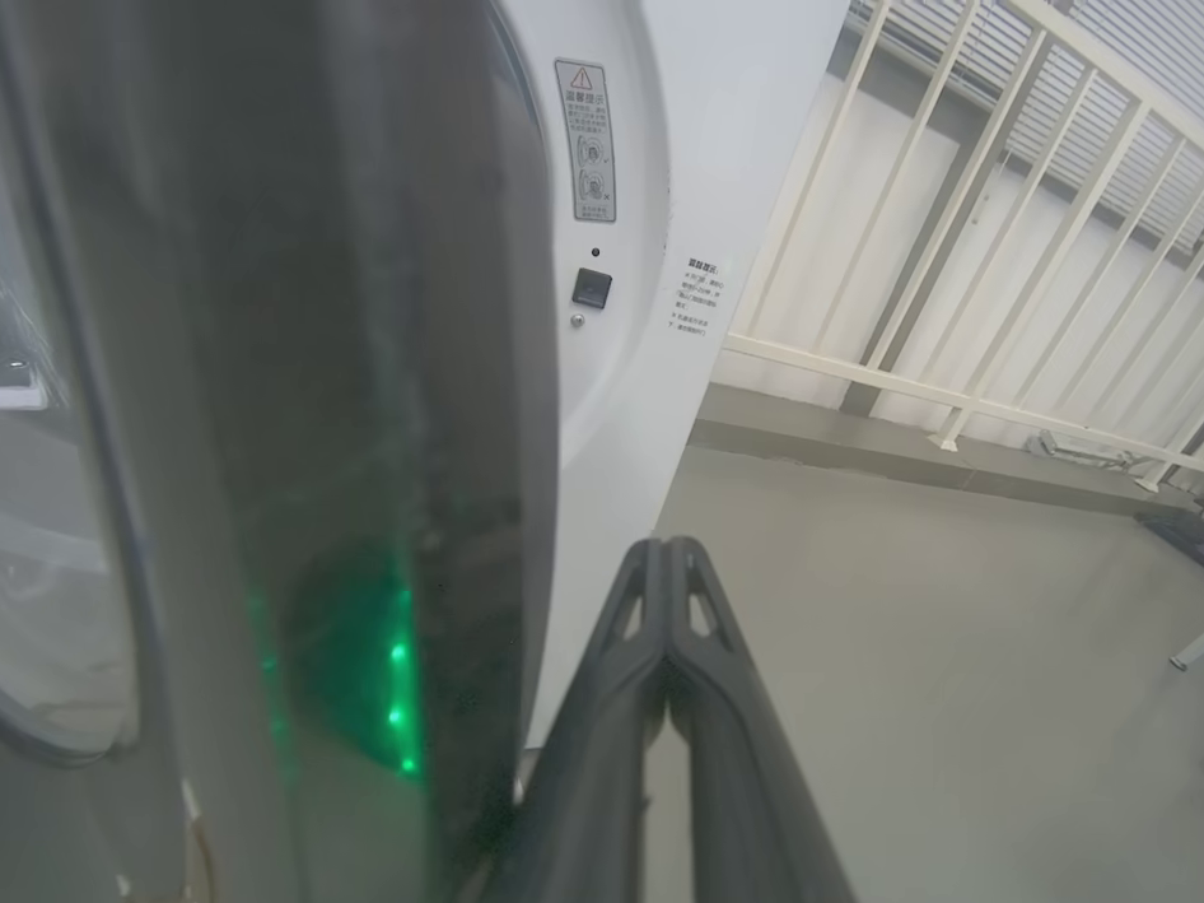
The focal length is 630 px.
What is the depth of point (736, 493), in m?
1.256
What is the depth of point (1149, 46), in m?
1.444
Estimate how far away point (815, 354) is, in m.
1.495
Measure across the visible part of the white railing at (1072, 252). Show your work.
Physical span ≈ 80.6 cm
Edges: (998, 419), (1149, 81)
Span in pixels = √((1149 − 998)² + (419 − 81)²) = 370 px
